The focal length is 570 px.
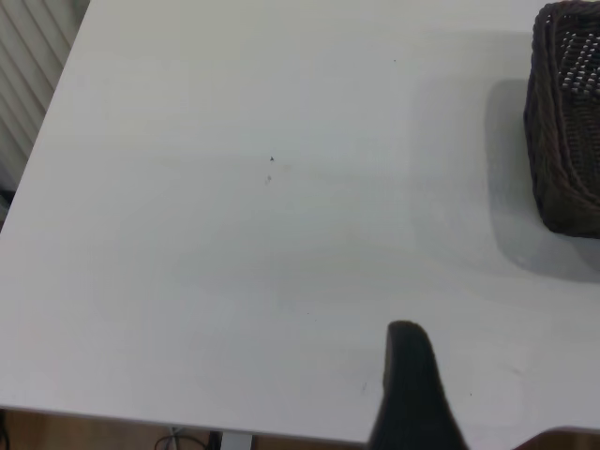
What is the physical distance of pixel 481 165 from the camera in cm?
51.3

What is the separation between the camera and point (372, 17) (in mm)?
597

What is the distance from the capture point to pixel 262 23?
1.946 feet

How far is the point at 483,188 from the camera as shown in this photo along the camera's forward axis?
501 mm

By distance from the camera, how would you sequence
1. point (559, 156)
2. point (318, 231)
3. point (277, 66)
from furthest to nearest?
point (277, 66) > point (318, 231) > point (559, 156)

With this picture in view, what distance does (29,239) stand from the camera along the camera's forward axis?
481 mm

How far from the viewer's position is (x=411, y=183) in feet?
1.656

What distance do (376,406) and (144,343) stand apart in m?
0.180

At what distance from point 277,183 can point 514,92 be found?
0.244 metres

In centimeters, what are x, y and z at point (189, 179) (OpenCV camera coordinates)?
(-10.3, -4.6, 50.7)

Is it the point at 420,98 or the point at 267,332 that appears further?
the point at 420,98

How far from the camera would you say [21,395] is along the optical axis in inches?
16.63

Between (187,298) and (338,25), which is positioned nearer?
(187,298)

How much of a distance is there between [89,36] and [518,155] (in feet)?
1.425

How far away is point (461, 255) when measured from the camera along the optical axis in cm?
47.2

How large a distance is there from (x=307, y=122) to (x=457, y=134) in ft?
0.453

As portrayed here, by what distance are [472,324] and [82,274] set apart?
1.024ft

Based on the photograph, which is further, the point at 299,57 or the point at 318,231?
the point at 299,57

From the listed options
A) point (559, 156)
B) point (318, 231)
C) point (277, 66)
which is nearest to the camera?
point (559, 156)

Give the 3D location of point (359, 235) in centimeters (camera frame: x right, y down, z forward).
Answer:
(4.5, 0.3, 48.1)

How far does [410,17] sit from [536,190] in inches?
9.31

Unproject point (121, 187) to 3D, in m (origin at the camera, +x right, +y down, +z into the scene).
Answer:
(-0.161, -0.038, 0.503)

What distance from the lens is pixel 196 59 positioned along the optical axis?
0.571m
